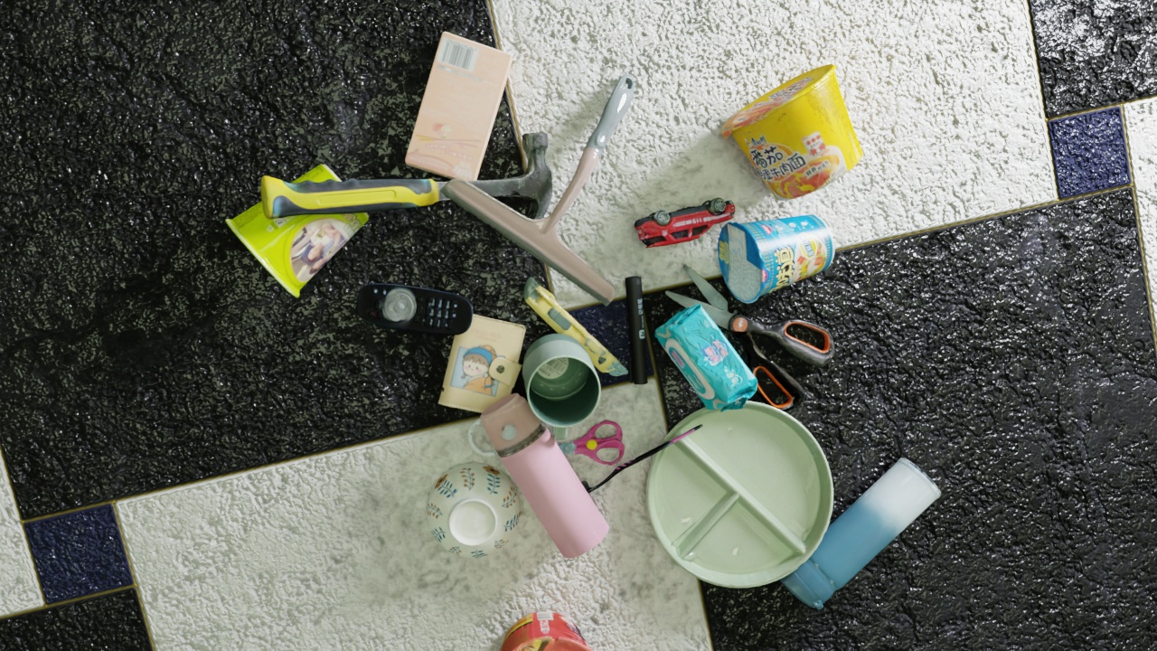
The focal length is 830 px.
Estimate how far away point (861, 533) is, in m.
0.997
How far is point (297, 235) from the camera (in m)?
0.867
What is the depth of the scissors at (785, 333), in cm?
102.0
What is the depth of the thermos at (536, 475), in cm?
97.4
